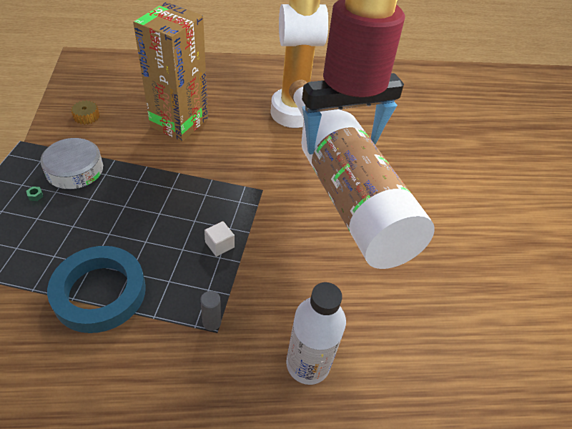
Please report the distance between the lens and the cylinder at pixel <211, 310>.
581mm
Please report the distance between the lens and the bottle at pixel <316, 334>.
500mm
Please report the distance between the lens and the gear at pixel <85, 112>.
841mm
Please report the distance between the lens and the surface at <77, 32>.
2353mm
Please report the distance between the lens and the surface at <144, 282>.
652mm
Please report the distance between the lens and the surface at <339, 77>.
496mm
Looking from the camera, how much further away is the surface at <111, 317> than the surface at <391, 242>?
105mm
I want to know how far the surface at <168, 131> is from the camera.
841mm
